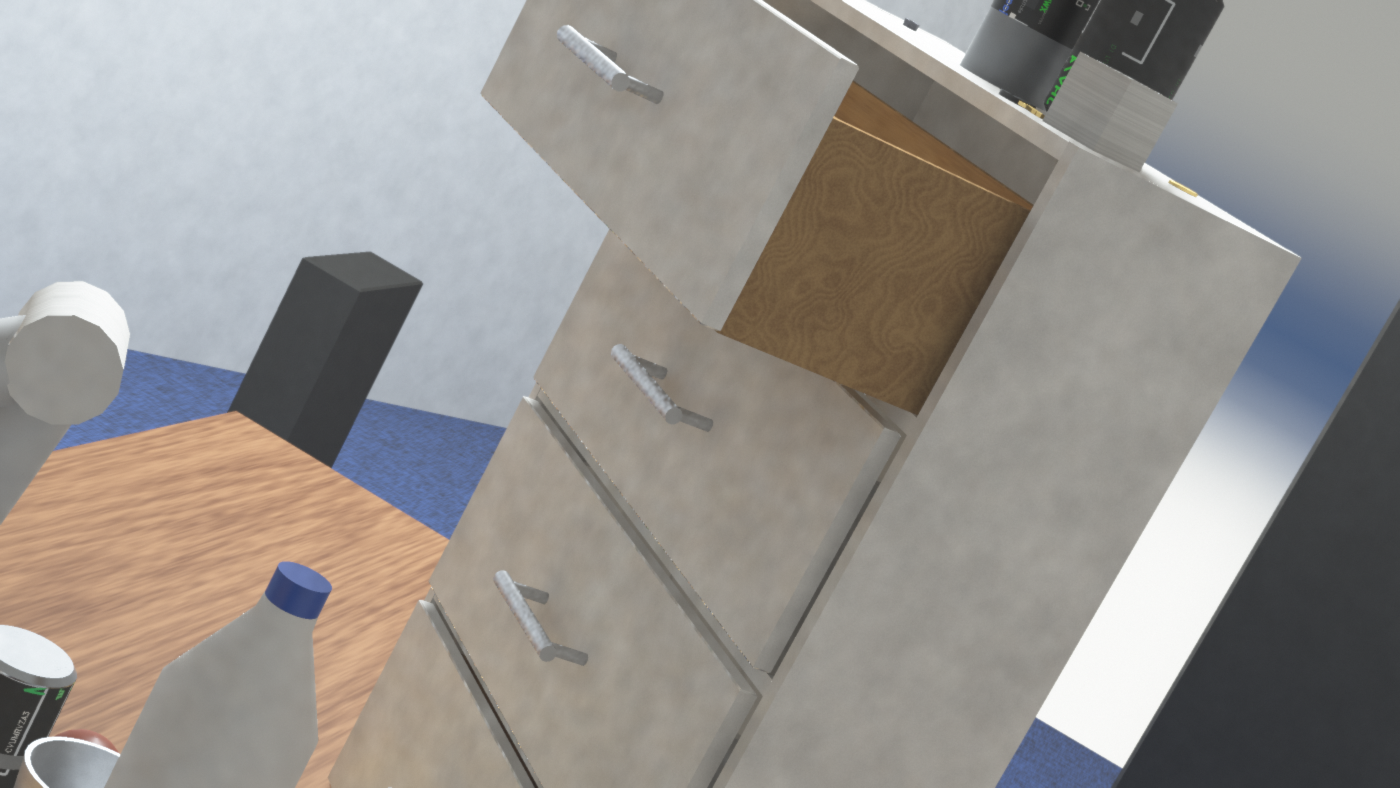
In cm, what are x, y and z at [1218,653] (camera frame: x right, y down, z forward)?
(90.4, 45.2, 432.3)

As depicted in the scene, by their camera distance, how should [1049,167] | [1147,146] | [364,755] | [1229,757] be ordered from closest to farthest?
1. [1147,146]
2. [1049,167]
3. [364,755]
4. [1229,757]

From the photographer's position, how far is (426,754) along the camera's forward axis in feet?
5.47

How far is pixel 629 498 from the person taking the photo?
1545 mm

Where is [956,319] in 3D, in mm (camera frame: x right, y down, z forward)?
(137, -40, 1321)

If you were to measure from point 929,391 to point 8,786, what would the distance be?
23.68 inches

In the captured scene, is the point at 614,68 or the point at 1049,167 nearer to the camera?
the point at 614,68

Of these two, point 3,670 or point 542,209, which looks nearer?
point 3,670

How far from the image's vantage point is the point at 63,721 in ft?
5.58

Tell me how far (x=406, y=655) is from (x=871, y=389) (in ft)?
1.81

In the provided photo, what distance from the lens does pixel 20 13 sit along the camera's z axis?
15.042ft

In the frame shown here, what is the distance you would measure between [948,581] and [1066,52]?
34.3 cm

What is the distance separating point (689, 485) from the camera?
4.877ft

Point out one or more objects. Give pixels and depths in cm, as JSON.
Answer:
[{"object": "block", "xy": [1109, 112], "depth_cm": 133.3}]

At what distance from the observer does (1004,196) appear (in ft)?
4.52

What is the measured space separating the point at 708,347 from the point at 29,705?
0.46 m

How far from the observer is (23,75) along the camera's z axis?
15.268ft

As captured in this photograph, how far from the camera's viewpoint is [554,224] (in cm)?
577.3
